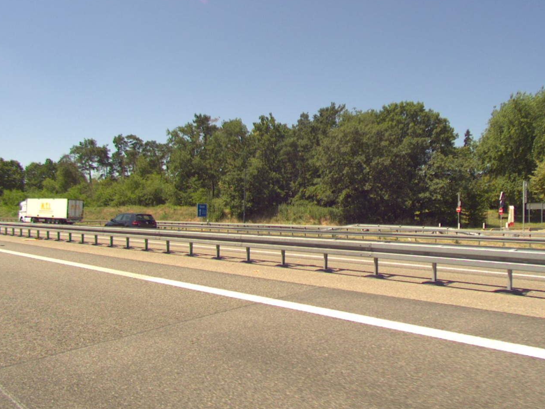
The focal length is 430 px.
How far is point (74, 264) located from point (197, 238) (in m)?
3.27

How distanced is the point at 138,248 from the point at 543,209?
60.8 meters

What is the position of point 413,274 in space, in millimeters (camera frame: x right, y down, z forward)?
(3087, 1483, 9322)

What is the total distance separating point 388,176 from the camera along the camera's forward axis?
191ft

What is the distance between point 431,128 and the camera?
2007 inches

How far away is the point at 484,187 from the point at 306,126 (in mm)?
28940

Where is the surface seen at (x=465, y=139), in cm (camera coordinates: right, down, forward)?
(3501, -1151, 7683)

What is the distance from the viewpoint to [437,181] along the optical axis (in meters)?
47.3

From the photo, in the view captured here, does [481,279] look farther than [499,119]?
No

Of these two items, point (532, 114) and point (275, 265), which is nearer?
point (275, 265)

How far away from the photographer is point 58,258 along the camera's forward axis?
42.3 feet

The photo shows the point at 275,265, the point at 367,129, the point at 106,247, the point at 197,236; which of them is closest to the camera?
the point at 275,265

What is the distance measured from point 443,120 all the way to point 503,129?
17.5 metres

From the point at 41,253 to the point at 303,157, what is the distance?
177 feet

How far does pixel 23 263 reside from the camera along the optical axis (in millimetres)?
12059

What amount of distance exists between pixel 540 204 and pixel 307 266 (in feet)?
173

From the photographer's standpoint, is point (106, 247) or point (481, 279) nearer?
point (481, 279)

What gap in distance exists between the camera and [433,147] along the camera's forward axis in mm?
50709

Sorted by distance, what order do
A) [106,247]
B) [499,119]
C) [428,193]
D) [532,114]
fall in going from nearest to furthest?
[106,247] < [428,193] < [532,114] < [499,119]

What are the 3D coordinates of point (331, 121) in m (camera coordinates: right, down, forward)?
(9.96, -13.65, 72.44)

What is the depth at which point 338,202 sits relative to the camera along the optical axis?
203 feet

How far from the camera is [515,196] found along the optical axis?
59.9m

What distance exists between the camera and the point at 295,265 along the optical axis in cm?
1075
